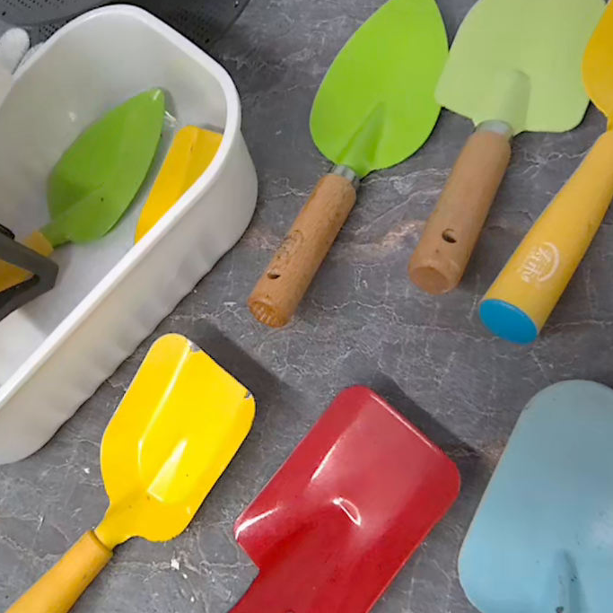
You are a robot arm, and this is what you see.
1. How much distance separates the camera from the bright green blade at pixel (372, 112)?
33.2 centimeters
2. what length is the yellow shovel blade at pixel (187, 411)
10.0 centimeters
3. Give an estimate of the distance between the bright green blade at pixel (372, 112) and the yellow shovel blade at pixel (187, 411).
18.2 centimeters
